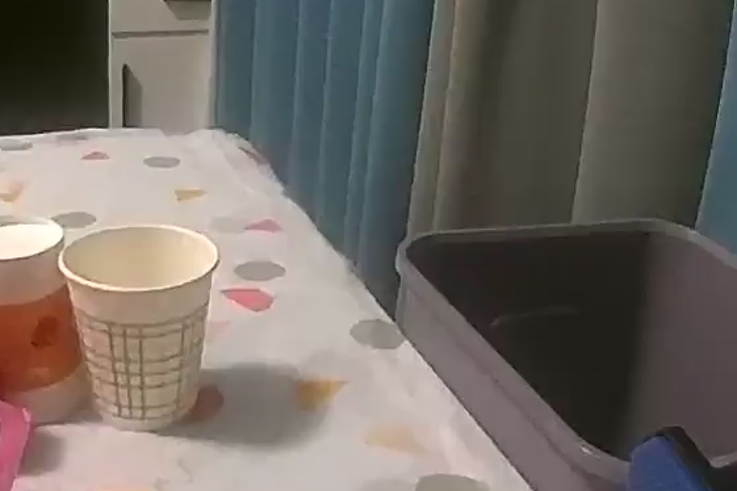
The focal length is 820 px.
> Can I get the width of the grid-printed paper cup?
0.057 m.
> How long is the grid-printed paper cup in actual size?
0.092 m.
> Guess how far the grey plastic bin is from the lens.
0.508 m.
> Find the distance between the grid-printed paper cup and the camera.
0.331 m.
